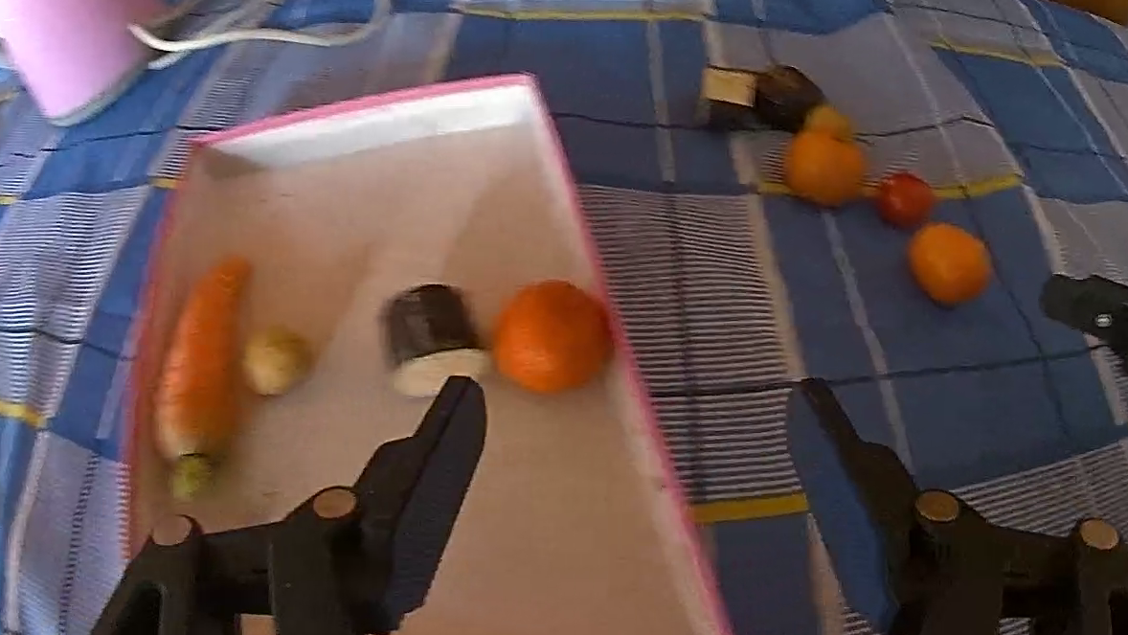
### From the camera's view, which way should the orange at x=553, y=332 not be slid if it is meant to get closer to the carrot sideways: right or left?
right

### From the camera's viewpoint, would 'go left of the carrot' be a good hint for finding the orange at x=553, y=332?
no

